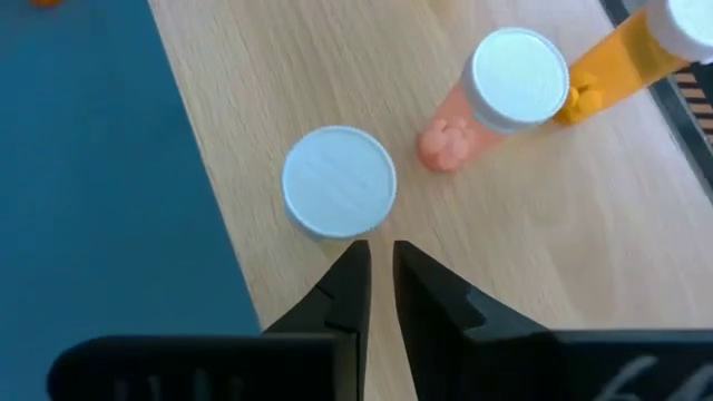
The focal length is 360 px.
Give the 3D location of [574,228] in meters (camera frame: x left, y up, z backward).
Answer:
(-0.091, -0.012, -0.150)

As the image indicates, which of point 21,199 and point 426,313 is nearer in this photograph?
point 426,313

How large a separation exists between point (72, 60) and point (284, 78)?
25.3 centimetres

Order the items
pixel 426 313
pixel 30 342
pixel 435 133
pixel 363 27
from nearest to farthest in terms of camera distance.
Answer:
pixel 426 313
pixel 435 133
pixel 363 27
pixel 30 342

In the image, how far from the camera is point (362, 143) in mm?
84

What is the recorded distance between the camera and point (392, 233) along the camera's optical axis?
144 mm

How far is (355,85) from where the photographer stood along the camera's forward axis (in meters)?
0.154

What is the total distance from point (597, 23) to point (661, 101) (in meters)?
0.046

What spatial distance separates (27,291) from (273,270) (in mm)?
241

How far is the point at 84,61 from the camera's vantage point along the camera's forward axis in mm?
294

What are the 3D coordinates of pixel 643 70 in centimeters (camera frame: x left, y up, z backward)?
(-9.5, 4.2, -11.8)

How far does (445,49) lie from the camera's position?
160 millimetres

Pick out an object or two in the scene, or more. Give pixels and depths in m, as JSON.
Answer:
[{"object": "orange bottle", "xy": [624, 61], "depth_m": 0.122}, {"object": "white-capped bottle", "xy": [339, 182], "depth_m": 0.082}, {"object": "pale pink bottle", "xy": [515, 77], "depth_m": 0.091}]

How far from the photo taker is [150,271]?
26.9cm

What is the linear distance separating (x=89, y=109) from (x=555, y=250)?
0.338 meters

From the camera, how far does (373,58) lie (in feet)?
0.514

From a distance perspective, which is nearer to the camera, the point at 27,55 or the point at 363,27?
the point at 363,27

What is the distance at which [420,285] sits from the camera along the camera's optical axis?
0.260 ft
